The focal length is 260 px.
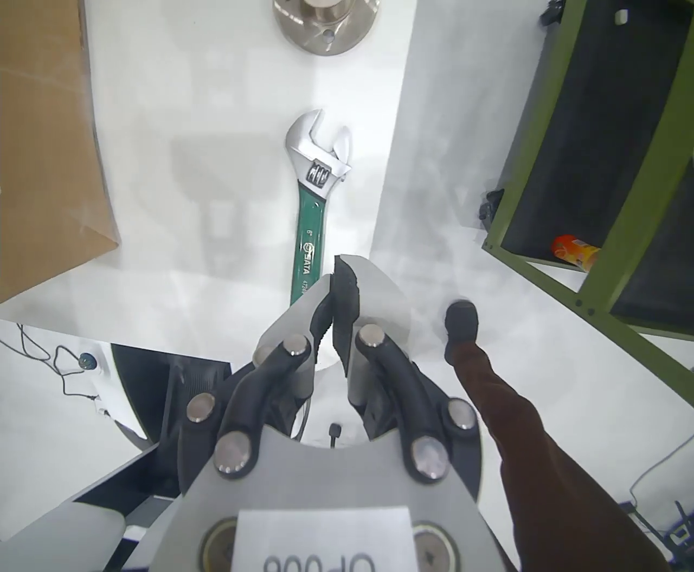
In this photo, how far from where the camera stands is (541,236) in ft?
2.13

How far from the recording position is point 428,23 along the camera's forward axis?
572mm

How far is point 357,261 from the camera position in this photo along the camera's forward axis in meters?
0.11

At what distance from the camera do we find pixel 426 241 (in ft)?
2.60

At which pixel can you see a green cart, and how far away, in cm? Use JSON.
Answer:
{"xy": [596, 135], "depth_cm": 54.5}

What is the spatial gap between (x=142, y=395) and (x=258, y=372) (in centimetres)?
76.0

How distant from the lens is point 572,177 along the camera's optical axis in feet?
1.92

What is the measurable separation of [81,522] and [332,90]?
652mm

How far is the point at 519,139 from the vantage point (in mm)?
661

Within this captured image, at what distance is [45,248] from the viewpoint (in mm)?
141

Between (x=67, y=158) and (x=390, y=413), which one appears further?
(x=67, y=158)

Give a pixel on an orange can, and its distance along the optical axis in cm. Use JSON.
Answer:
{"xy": [574, 251], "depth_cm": 60.4}

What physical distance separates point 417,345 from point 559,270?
53.1 cm

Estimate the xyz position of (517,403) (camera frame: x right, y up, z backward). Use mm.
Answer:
(425, -290, -578)

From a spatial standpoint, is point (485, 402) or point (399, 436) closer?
point (399, 436)

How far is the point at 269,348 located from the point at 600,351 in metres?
1.39

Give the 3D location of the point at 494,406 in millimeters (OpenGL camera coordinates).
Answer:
(388, -312, -611)

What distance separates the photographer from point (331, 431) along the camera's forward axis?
1.12 meters

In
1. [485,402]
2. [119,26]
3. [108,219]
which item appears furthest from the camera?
[485,402]

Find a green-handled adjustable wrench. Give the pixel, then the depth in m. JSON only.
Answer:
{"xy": [315, 215], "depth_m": 0.172}
